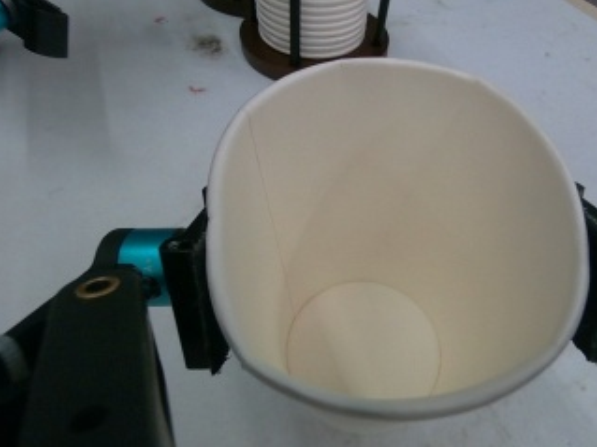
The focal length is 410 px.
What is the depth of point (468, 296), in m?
0.119
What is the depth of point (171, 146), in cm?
22.4
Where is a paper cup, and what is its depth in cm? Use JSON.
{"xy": [390, 230], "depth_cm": 14.0}
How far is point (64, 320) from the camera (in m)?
0.062
